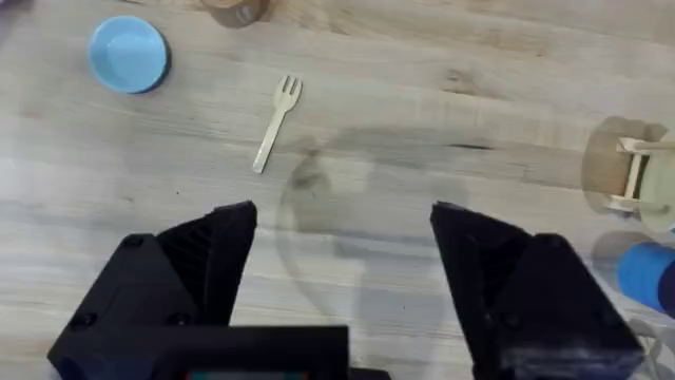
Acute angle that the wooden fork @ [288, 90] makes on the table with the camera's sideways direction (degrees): 71 degrees
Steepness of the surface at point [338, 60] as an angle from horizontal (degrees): 0 degrees
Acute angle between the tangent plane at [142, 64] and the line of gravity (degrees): 84 degrees
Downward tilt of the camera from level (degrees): 84 degrees
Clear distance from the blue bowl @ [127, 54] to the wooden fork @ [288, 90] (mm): 114 millimeters
